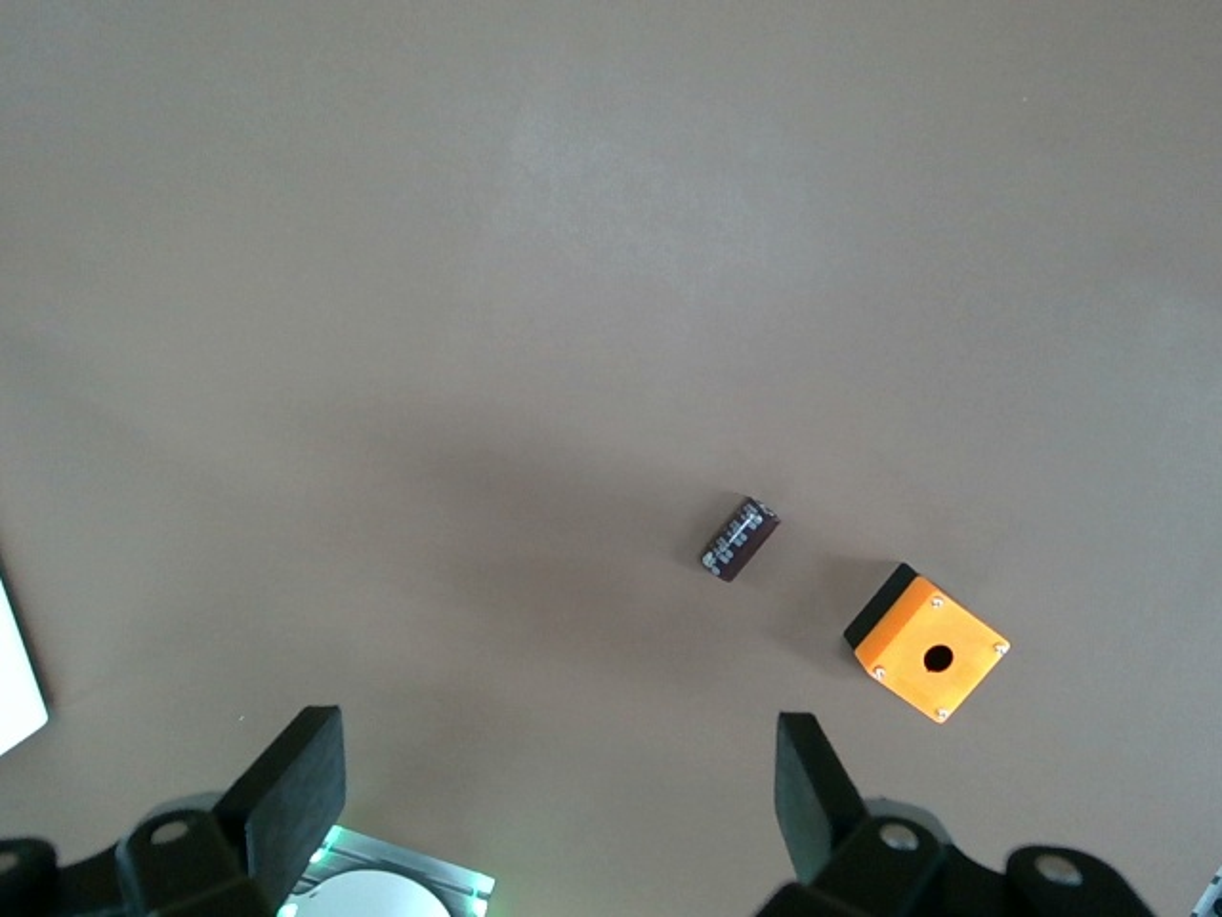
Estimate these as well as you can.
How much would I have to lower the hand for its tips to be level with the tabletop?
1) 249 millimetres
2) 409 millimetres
2
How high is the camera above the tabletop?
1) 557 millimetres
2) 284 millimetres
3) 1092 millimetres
1
